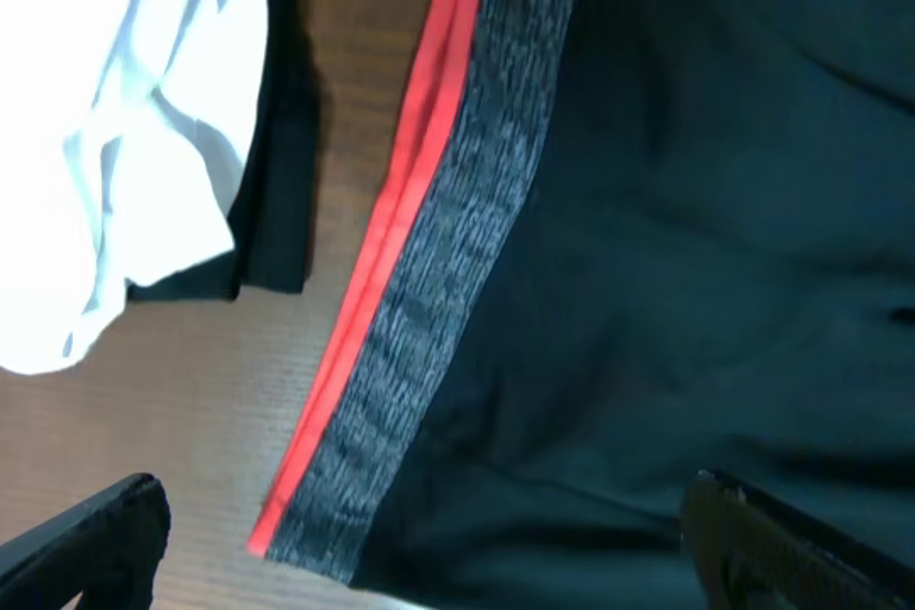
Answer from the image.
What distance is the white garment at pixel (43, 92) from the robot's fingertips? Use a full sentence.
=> From the fingertips, the distance to the white garment comes to 14.5 centimeters.
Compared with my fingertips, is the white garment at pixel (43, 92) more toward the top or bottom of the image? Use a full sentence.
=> The white garment at pixel (43, 92) is closer to the top edge than the fingertips.
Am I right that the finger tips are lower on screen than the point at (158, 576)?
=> No.
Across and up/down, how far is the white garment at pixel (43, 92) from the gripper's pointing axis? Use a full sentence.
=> The alignment correction needed for the white garment at pixel (43, 92) in the gripper's frame is 10.2 centimeters to the left and 5.9 centimeters up.
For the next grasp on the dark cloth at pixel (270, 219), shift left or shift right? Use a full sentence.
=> The side of the gripper that the dark cloth at pixel (270, 219) is on is the left.
